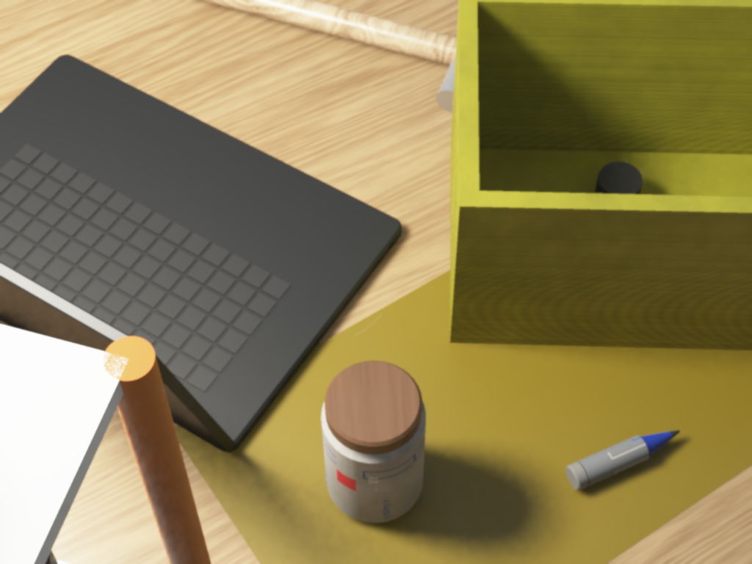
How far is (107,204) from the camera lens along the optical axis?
3.618 ft

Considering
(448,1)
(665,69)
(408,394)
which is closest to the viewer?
(408,394)

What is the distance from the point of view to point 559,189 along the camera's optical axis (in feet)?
3.68

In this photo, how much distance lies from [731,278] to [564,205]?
0.14 meters

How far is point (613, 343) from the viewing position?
1036mm

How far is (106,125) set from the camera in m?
1.15

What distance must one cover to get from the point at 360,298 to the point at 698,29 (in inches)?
12.70

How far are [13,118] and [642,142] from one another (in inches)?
20.50

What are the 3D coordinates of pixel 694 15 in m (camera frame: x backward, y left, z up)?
(-1.011, -0.232, 0.195)

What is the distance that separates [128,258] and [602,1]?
407mm

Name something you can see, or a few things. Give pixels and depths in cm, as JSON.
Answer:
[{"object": "jar", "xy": [374, 440], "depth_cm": 86.6}, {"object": "laptop", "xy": [173, 244], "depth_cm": 108.2}]

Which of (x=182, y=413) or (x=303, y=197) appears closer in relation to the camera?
(x=182, y=413)

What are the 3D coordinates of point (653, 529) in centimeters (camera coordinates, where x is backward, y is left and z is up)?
(-95.7, -19.2, -17.1)

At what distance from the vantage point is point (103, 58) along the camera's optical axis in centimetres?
121.0

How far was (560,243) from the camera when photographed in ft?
3.06

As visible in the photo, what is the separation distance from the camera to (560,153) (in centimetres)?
114.2

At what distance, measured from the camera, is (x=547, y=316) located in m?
1.01

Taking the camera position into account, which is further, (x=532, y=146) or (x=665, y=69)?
(x=532, y=146)
